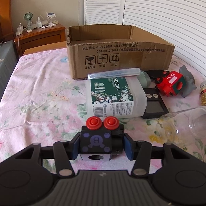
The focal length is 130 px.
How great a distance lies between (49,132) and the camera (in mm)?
165

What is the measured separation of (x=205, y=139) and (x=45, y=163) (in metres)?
0.253

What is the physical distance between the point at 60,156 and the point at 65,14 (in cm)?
158.0

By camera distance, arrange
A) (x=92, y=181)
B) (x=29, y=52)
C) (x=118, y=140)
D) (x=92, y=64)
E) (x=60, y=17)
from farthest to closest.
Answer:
(x=60, y=17), (x=29, y=52), (x=92, y=64), (x=118, y=140), (x=92, y=181)

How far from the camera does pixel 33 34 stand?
0.829 metres

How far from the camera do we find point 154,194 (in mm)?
41

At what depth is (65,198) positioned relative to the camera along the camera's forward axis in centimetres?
3.9

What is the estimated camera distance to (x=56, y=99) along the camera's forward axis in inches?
8.28

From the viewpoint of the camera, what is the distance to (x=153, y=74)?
10.54 inches

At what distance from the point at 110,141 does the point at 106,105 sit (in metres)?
0.050

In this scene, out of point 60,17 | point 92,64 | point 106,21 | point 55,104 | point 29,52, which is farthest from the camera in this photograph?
point 60,17

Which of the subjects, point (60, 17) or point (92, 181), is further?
point (60, 17)

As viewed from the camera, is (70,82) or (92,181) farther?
(70,82)

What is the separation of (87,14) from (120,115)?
1.448m

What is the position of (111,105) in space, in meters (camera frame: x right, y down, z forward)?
(0.011, 0.003, 0.160)

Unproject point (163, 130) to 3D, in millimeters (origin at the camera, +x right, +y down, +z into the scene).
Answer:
(94, 42, 174)

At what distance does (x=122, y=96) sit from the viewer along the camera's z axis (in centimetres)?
16.2

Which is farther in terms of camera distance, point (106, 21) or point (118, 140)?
point (106, 21)

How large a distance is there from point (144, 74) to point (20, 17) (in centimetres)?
142.2

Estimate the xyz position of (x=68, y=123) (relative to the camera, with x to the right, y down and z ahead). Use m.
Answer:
(-0.050, 0.030, 0.179)

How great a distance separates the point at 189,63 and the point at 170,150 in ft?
1.850

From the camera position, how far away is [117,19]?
0.797 m

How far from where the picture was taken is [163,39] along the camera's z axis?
281mm
